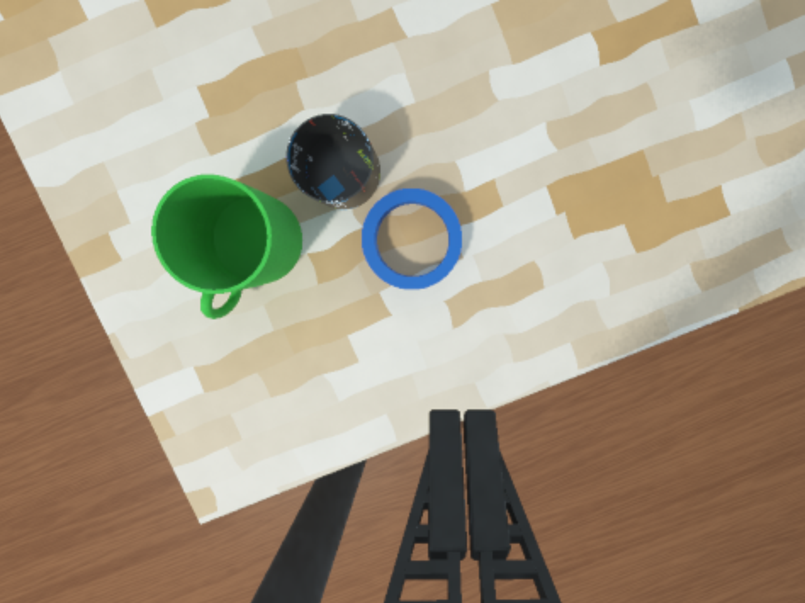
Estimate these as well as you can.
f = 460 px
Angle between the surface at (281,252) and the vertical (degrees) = 1
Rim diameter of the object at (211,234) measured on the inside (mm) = 92
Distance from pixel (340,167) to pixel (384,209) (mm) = 69
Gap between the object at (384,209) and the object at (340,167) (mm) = 11
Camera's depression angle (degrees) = 83
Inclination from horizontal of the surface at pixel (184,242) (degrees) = 89
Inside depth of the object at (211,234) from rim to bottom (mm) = 97
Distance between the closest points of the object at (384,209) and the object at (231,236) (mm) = 65
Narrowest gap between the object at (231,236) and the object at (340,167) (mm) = 27
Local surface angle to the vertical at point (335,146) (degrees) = 90
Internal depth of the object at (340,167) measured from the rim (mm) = 59
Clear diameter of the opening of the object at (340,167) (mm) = 76
